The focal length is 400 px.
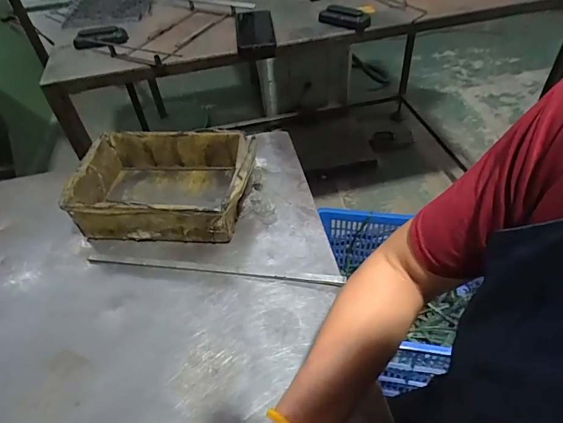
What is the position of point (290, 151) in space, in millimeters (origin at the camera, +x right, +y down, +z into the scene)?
(17, -106, 716)

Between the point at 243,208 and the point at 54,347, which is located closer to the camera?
the point at 54,347

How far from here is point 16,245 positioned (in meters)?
0.596

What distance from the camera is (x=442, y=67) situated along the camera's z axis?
6.139 feet

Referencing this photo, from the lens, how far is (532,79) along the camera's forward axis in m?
1.823

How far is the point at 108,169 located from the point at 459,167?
4.518 feet

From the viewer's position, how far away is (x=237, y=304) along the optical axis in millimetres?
514

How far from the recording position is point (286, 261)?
556 millimetres

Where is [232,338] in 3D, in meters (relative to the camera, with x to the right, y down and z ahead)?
(-0.058, 0.153, 0.483)

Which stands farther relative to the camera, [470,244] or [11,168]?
[11,168]

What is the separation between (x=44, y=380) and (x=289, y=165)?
451mm

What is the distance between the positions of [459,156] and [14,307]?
4.897 ft

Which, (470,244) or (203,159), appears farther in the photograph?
(203,159)

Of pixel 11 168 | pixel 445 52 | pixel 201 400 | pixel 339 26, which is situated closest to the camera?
pixel 201 400

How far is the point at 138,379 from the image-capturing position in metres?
0.452

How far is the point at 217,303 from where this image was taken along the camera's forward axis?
51.6 centimetres

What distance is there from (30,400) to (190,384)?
0.179m

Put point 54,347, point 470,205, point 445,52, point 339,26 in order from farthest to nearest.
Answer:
1. point 445,52
2. point 339,26
3. point 54,347
4. point 470,205

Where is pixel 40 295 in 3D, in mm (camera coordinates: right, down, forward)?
(-318, 111, 532)

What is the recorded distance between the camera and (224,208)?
52.5 centimetres

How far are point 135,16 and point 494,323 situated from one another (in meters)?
0.957

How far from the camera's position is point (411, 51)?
176.9cm

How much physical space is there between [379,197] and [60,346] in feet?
4.128
